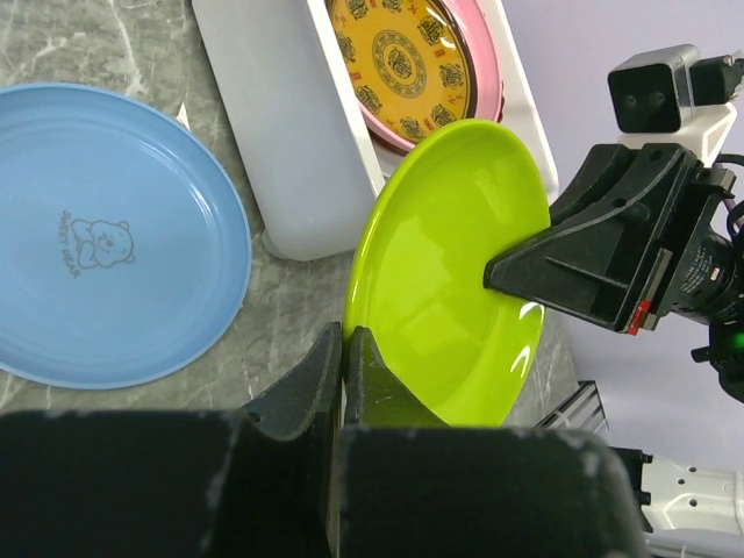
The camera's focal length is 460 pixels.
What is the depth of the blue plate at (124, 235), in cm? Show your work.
True size ≈ 19.8 cm
Edges: (125, 98), (125, 385)
Size in the image = 385 - 98 = 287 px
Depth = focal length * true size / size in the image = 460 * 19.8 / 287 = 31.7 cm
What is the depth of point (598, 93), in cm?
73.9
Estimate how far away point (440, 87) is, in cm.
37.8
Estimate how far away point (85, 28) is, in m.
0.333
